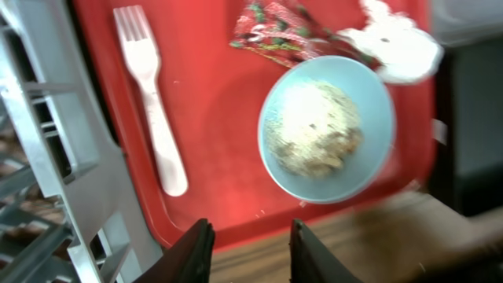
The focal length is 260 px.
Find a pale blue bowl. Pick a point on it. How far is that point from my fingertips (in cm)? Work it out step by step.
Where the fingertips would meet: at (249, 232), depth ≈ 9.5 cm
Pale blue bowl: at (338, 70), depth ≈ 21.5 cm
Ahead = object depth − fingertip depth = 21.5 − 9.5 = 12.0 cm
Right of the fingertips ≈ 7.4 cm
Down from the fingertips ≈ -9.4 cm
Distance = √(ahead² + right² + down²) = √(12.0² + 7.4² + (-9.4)²) = 16.9 cm
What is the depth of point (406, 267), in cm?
31.6
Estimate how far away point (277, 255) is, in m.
0.274
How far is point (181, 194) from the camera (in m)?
0.237
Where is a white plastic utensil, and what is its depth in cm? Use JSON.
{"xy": [140, 52], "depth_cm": 20.5}
